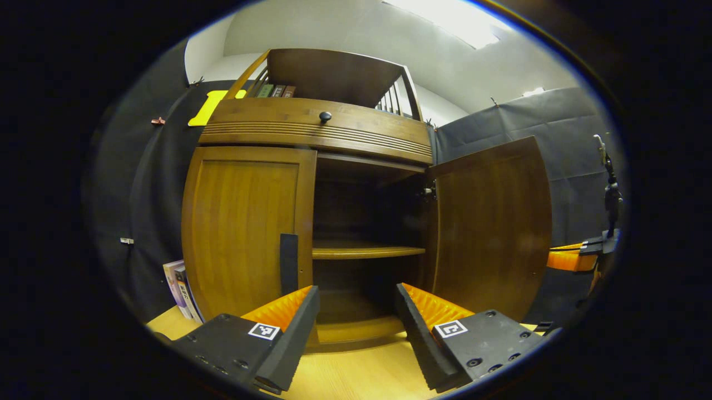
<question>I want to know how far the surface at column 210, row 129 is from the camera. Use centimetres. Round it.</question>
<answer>The surface at column 210, row 129 has a depth from the camera of 27 centimetres.</answer>
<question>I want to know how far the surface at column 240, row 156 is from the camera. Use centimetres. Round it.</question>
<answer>The surface at column 240, row 156 has a depth from the camera of 29 centimetres.</answer>
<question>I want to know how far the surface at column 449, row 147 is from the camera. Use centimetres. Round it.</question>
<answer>The surface at column 449, row 147 has a depth from the camera of 119 centimetres.</answer>
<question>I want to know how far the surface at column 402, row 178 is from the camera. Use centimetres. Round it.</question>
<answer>The surface at column 402, row 178 has a depth from the camera of 51 centimetres.</answer>
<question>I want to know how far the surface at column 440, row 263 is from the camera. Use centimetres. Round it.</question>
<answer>The surface at column 440, row 263 has a depth from the camera of 36 centimetres.</answer>
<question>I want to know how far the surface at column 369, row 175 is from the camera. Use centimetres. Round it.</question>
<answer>The surface at column 369, row 175 has a depth from the camera of 50 centimetres.</answer>
